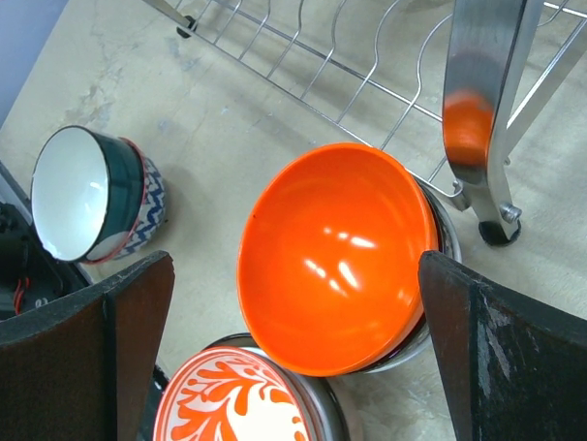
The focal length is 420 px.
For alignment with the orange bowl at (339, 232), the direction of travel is right.
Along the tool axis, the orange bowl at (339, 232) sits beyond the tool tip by 6 centimetres.
